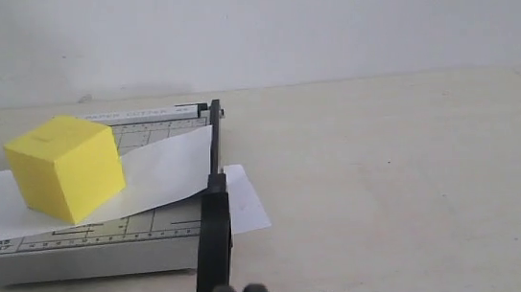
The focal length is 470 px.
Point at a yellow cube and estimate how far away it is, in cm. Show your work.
Location: (66, 168)
Edges: (22, 193), (115, 143)
Apparent size = √((115 − 22)² + (193 − 143)²) = 106 px
True size ≈ 8.8 cm
Depth = focal length × true size ÷ apparent size = 470 × 8.8 ÷ 106 = 39.0 cm
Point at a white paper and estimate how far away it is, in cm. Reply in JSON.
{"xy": [166, 169], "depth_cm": 43.6}
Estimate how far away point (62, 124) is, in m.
0.40
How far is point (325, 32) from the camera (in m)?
0.63
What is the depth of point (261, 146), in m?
0.54
